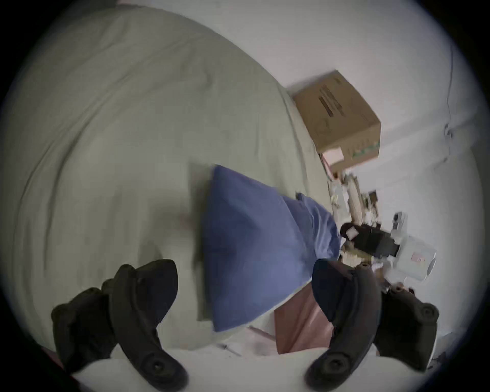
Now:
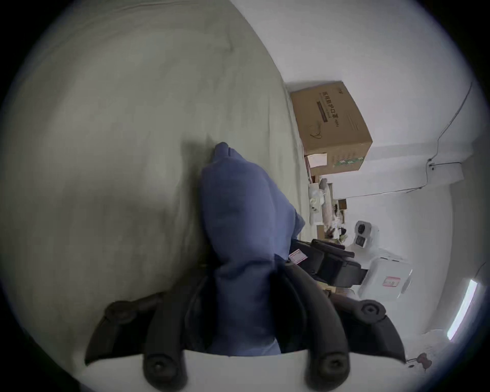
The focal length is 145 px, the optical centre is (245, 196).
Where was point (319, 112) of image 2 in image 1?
[323, 108]
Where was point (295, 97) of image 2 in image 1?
[299, 98]
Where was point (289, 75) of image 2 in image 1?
[286, 78]
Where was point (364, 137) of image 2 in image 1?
[371, 121]
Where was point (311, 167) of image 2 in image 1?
[329, 164]
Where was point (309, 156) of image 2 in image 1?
[324, 154]
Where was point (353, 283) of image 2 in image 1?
moved
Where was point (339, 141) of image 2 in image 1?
[348, 131]
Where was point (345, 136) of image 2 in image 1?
[353, 124]
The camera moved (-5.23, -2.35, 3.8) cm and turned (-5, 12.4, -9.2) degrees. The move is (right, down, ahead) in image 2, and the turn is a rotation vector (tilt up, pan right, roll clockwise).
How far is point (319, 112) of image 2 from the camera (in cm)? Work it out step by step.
In image 1: (323, 108)
Lens distortion: too large to triangulate
Estimated depth ≈ 84.8 cm
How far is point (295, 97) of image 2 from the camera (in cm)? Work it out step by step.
In image 1: (299, 98)
Lens distortion: too large to triangulate
Estimated depth ≈ 96.2 cm
